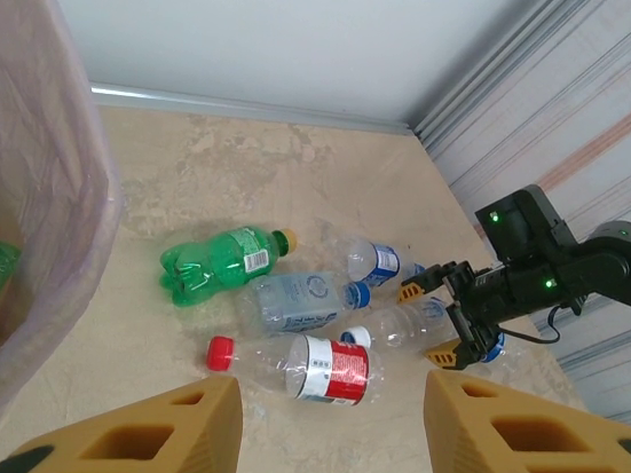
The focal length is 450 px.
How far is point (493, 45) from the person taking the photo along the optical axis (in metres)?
0.866

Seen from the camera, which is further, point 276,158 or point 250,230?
point 276,158

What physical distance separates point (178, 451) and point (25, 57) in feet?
0.533

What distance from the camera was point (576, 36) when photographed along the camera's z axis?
760mm

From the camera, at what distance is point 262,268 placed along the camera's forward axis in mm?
476

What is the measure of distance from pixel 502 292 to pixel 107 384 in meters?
0.398

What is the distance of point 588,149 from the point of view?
764 mm

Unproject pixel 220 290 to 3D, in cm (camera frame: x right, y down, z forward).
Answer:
(-9.7, 5.5, 45.8)

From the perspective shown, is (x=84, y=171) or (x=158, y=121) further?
(x=158, y=121)

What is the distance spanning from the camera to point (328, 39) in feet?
2.411

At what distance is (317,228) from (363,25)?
0.369m

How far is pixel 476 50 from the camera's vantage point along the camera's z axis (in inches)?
35.11

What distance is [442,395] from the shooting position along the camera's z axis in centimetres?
7.9

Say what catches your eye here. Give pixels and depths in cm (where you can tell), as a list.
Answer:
- red cap [220,354]: 41.4 cm
- pink bin [44,186]
- clear bottle [404,321]

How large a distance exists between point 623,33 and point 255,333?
0.754 meters

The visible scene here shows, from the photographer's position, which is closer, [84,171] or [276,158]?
[84,171]

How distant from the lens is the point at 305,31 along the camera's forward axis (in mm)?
701

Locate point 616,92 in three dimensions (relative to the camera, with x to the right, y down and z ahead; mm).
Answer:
(504, -241, 724)
